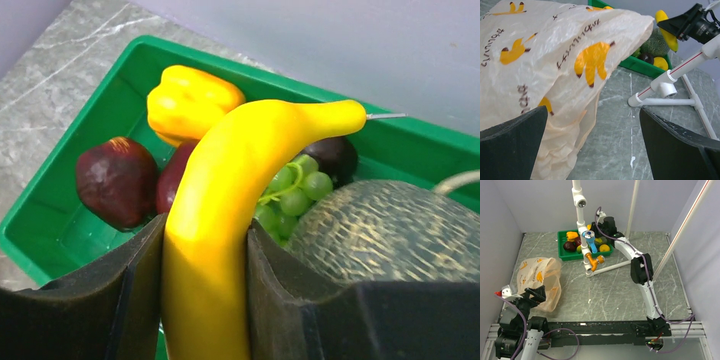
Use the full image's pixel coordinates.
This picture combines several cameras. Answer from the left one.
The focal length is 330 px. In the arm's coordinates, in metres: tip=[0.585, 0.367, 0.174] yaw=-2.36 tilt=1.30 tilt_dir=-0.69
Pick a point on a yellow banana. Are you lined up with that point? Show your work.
Yellow banana: pixel (225, 168)
Spot straight below the gripper: (206, 223)
Offset right in the picture ~ 0.020 m
Offset up in the picture ~ 0.010 m
Picture right, in the arm's axes = (cos(yaw), sin(yaw)) = (cos(-2.36), sin(-2.36)) = (-0.710, -0.704)
Picture up, in the arm's axes = (-sin(yaw), cos(yaw)) = (0.704, -0.710)
Move = offset right * picture right + offset up * picture up = 0.020 * (-0.710, -0.704) + 0.010 * (0.704, -0.710) = (-0.007, -0.021) m
New position = tip + move = (0.585, 0.367) + (-0.007, -0.021) = (0.578, 0.346) m
Length of the move = sqrt((-0.007)**2 + (-0.021)**2) = 0.022 m
Lined up (within 0.02 m)? 0.022 >= 0.02, so no
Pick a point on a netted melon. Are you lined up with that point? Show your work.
Netted melon: pixel (401, 229)
Spot straight below the gripper: (206, 223)
Offset right in the picture ~ 0.082 m
Offset up in the picture ~ -0.003 m
Picture right, in the arm's axes = (cos(yaw), sin(yaw)) = (cos(-2.36), sin(-2.36)) = (-0.710, -0.704)
Picture up, in the arm's axes = (-sin(yaw), cos(yaw)) = (0.704, -0.710)
Move = offset right * picture right + offset up * picture up = 0.082 * (-0.710, -0.704) + (-0.003) * (0.704, -0.710) = (-0.060, -0.056) m
New position = tip + move = (0.585, 0.367) + (-0.060, -0.056) = (0.525, 0.311) m
Length of the move = sqrt((-0.060)**2 + (-0.056)**2) = 0.082 m
Lined up (within 0.02 m)? 0.082 >= 0.02, so no
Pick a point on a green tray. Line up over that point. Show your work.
Green tray: pixel (81, 237)
Spot straight below the gripper: (206, 223)
Offset right in the picture ~ -0.198 m
Offset up in the picture ~ 0.043 m, after correcting for the viewing angle (in raw pixels, the point is below the landing spot)
Picture right, in the arm's axes = (cos(yaw), sin(yaw)) = (cos(-2.36), sin(-2.36)) = (-0.710, -0.704)
Picture up, in the arm's axes = (-sin(yaw), cos(yaw)) = (0.704, -0.710)
Move = offset right * picture right + offset up * picture up = -0.198 * (-0.710, -0.704) + 0.043 * (0.704, -0.710) = (0.171, 0.109) m
New position = tip + move = (0.585, 0.367) + (0.171, 0.109) = (0.756, 0.476) m
Length of the move = sqrt(0.171**2 + 0.109**2) = 0.203 m
Lined up to begin with (within 0.02 m)? 0.203 >= 0.02, so no
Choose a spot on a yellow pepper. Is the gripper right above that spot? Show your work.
Yellow pepper: pixel (191, 100)
Spot straight below the gripper: (206, 223)
Offset right in the picture ~ -0.046 m
Offset up in the picture ~ 0.133 m
Picture right, in the arm's axes = (cos(yaw), sin(yaw)) = (cos(-2.36), sin(-2.36)) = (-0.710, -0.704)
Picture up, in the arm's axes = (-sin(yaw), cos(yaw)) = (0.704, -0.710)
Move = offset right * picture right + offset up * picture up = -0.046 * (-0.710, -0.704) + 0.133 * (0.704, -0.710) = (0.126, -0.062) m
New position = tip + move = (0.585, 0.367) + (0.126, -0.062) = (0.711, 0.305) m
Length of the move = sqrt(0.126**2 + (-0.062)**2) = 0.140 m
Lined up (within 0.02 m)? 0.140 >= 0.02, so no
